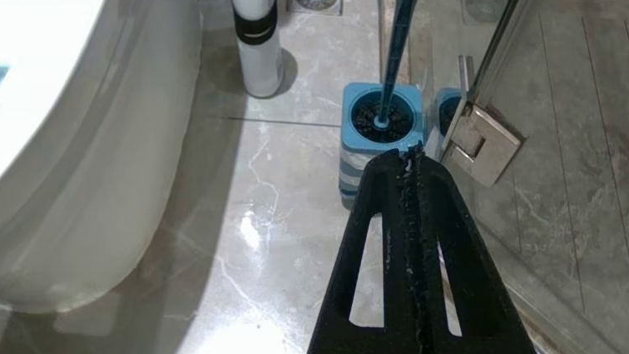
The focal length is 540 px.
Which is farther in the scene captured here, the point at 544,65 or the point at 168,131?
the point at 168,131

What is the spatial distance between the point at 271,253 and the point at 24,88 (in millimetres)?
418

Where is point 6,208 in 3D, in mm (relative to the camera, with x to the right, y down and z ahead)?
(-208, 22, 373)

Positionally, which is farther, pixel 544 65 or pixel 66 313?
pixel 66 313

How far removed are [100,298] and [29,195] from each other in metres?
0.359

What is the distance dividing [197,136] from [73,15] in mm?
412

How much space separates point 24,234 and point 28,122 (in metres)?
0.103

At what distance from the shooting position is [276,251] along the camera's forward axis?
740mm

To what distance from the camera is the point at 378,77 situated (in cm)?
88.2

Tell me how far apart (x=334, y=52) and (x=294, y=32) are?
79 mm

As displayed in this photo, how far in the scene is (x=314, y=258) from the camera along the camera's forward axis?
2.414 ft

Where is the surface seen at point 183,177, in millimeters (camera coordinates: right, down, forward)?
(-189, 2, 790)

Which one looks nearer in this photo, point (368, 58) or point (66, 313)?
point (66, 313)

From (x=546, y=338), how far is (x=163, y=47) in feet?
2.000

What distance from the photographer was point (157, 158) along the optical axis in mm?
716

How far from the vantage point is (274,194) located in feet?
2.560

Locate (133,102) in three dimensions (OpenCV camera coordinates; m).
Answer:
(-0.199, -0.081, 0.607)

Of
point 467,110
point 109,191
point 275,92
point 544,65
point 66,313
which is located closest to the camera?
point 544,65

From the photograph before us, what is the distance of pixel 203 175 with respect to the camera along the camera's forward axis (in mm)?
793

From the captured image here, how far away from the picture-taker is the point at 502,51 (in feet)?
1.289

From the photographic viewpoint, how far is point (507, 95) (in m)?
0.420

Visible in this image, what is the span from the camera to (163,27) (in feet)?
2.182

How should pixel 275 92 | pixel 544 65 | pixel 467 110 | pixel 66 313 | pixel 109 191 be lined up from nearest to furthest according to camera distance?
1. pixel 544 65
2. pixel 467 110
3. pixel 109 191
4. pixel 66 313
5. pixel 275 92
